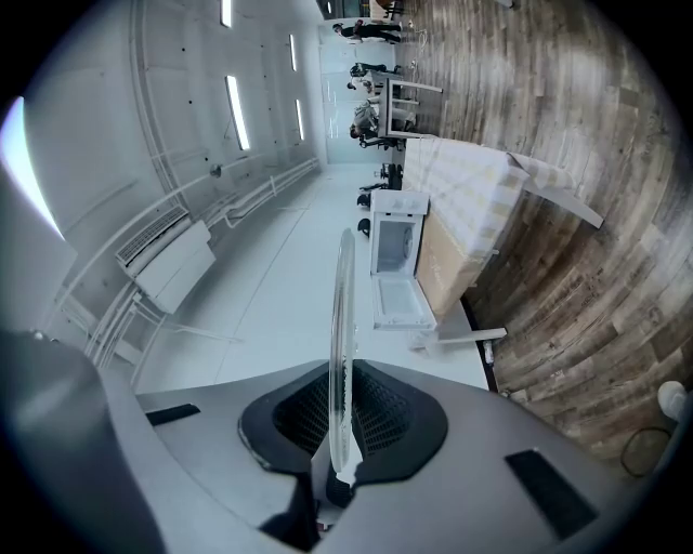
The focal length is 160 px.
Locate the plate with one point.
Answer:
(343, 337)

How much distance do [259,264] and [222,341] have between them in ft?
3.236

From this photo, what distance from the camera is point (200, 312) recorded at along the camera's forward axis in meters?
1.375

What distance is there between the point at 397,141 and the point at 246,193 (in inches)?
128.73

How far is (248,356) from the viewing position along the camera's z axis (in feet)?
3.565

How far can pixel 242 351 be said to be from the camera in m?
1.114

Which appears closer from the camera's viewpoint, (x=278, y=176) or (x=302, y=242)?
(x=302, y=242)

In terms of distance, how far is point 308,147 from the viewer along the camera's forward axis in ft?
14.580

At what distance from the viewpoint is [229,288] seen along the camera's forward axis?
62.65 inches

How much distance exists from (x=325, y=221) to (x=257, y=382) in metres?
2.647

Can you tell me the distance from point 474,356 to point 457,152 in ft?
4.340

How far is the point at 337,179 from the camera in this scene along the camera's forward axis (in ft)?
14.606

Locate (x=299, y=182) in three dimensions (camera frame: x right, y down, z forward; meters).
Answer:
(-1.437, -2.897, 4.382)

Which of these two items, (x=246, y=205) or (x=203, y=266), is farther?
(x=246, y=205)

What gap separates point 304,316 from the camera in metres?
1.334

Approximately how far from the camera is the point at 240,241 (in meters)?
2.240

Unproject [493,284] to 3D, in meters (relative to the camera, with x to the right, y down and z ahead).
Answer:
(1.129, 0.038, 1.025)

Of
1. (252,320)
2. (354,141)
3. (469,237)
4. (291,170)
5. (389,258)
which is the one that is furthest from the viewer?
(354,141)
